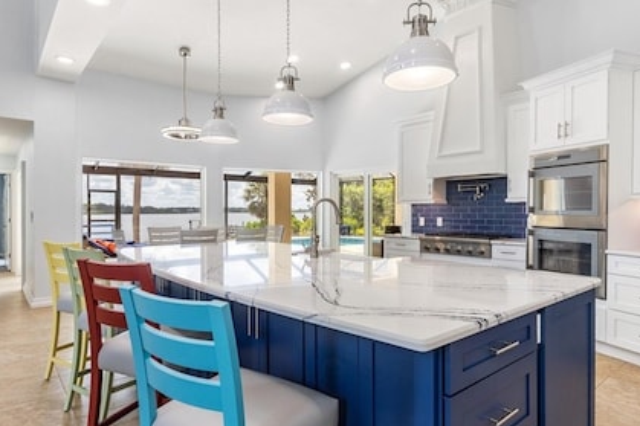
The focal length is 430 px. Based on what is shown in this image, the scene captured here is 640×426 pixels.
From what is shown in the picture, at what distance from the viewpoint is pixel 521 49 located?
4658 millimetres

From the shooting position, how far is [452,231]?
539 centimetres

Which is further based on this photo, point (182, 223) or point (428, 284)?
point (182, 223)

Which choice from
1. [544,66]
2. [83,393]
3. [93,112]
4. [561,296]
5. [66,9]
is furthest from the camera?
[93,112]

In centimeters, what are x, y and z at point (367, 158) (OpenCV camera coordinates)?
(72, -87, 673)

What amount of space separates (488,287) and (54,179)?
195 inches

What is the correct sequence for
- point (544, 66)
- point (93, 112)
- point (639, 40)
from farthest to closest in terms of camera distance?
point (93, 112), point (544, 66), point (639, 40)

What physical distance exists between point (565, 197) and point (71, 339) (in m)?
4.36

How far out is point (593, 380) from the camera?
196 cm

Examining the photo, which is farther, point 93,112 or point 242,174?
point 242,174

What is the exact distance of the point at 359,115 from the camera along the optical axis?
6.82m

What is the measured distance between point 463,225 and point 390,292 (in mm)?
3993

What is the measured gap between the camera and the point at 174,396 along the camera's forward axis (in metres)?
1.12

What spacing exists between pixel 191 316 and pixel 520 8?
5032mm

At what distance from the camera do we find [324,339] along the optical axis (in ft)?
4.75

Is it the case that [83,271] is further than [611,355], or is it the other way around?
[611,355]

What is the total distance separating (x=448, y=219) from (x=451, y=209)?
13 cm

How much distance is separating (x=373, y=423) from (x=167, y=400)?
1.22m

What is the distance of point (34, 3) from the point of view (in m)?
4.51

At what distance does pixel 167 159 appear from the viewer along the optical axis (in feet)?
20.4

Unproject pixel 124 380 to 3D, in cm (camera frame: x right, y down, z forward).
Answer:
(-133, 113, 288)

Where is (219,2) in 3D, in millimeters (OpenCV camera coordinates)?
(-1044, -2167, 4304)

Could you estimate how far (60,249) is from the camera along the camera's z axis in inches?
104
